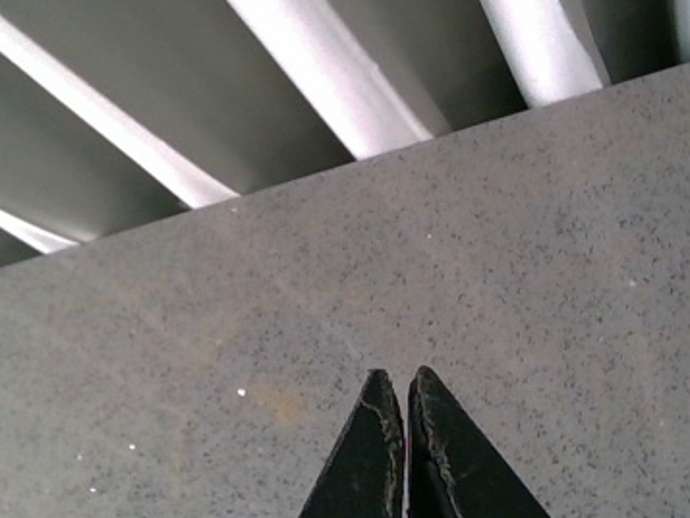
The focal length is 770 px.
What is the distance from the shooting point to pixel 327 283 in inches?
19.44

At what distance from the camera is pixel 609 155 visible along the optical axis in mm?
447

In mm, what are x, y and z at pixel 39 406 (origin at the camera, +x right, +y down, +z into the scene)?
(-218, 105, 554)

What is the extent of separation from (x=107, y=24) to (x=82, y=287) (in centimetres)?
22.8

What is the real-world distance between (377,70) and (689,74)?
7.23 inches

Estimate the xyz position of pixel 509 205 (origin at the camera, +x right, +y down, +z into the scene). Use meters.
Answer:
(0.099, -0.032, 0.462)

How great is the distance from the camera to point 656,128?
1.451ft

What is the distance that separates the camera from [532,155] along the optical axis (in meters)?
0.471

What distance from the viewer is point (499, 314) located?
0.433 m

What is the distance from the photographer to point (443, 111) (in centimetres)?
50.8

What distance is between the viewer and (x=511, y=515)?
74 mm

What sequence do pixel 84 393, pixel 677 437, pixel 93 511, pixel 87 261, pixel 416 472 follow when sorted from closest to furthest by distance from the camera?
pixel 416 472, pixel 677 437, pixel 93 511, pixel 84 393, pixel 87 261

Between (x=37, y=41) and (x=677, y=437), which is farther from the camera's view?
(x=37, y=41)

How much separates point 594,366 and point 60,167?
0.402 m

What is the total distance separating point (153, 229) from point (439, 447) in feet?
1.735

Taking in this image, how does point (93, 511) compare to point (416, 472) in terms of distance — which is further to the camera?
point (93, 511)

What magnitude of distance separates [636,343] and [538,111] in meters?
0.166

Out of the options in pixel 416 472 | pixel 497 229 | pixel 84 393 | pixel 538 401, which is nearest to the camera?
pixel 416 472

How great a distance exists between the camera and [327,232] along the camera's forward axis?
20.15 inches

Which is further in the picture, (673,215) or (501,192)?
(501,192)

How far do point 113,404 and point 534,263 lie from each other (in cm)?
29.4

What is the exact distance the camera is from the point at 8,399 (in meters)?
0.571

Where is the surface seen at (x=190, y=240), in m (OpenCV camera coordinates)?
(-0.113, -0.014, 0.564)
